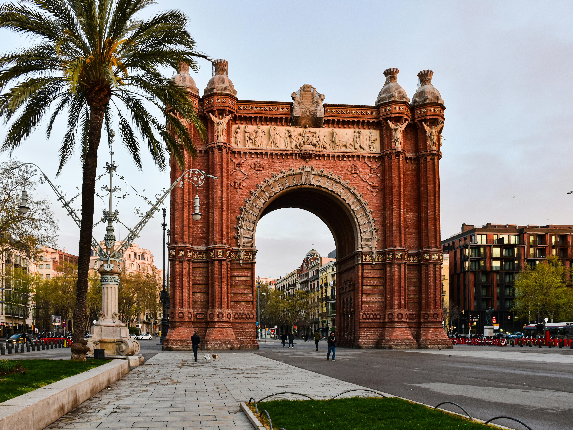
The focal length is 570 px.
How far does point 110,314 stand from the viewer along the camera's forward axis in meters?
22.6

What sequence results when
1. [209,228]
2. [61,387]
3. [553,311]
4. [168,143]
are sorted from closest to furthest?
[61,387] → [168,143] → [209,228] → [553,311]

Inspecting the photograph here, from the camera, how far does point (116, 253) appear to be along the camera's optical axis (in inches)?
942

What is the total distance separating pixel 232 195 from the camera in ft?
124

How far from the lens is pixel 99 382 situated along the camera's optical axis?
1301 cm

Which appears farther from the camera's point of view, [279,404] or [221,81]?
[221,81]

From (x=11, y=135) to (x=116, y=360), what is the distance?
841 cm

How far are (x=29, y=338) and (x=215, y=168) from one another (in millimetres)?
36451

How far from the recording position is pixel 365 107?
39.5 m

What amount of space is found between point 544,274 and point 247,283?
1923 inches

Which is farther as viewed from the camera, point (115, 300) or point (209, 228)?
point (209, 228)

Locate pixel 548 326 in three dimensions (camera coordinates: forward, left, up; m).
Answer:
(63.35, -29.39, -12.47)

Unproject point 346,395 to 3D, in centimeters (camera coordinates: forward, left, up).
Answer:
(1221, -130, -389)

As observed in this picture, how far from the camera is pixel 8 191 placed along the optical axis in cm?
3428

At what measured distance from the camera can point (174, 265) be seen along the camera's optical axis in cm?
3560

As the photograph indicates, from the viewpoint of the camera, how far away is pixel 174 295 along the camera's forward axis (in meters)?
35.6

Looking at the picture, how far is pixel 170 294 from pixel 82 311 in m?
18.7

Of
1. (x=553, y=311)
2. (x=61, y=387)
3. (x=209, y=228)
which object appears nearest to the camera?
(x=61, y=387)

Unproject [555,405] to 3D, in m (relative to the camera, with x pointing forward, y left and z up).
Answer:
(11.29, -5.38, -3.81)

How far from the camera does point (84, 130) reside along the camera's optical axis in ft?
71.2

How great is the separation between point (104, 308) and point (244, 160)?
17894 mm

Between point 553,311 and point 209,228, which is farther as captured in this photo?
point 553,311

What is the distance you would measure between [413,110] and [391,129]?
2606mm
